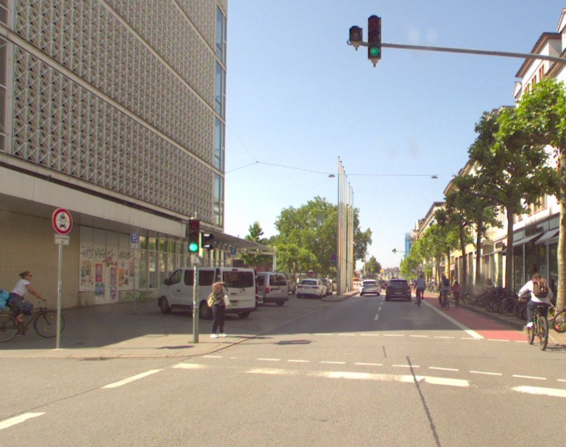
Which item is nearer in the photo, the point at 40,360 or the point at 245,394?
the point at 245,394

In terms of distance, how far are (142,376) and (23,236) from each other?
49.4 ft

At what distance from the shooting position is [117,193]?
87.3 ft

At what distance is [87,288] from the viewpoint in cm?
2571

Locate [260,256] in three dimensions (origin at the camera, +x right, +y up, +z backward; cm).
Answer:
(-184, -350, -5564)

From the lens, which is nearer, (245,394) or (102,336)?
(245,394)

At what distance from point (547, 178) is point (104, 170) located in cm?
1979

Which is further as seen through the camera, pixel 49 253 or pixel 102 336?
pixel 49 253

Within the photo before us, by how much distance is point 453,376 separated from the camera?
7.38 metres

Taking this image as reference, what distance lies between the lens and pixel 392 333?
46.0 ft

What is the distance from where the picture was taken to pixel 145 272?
104 feet

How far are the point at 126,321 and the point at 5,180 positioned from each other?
5.77 meters

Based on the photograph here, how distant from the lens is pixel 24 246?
21.9m

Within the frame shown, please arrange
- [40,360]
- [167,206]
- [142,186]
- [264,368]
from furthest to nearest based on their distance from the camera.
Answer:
[167,206] > [142,186] > [40,360] > [264,368]

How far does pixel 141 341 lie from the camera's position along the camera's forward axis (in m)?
14.0

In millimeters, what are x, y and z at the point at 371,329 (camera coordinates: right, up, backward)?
(2769, -3199, -15451)

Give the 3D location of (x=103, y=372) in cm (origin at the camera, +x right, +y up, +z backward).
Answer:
(-297, -255, -948)

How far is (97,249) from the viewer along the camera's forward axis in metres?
26.6

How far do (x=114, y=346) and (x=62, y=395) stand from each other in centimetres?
560

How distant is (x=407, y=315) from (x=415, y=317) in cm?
146

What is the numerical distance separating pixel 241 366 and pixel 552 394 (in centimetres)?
539

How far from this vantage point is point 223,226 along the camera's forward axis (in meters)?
42.0

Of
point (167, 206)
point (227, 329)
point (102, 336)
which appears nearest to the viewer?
point (102, 336)
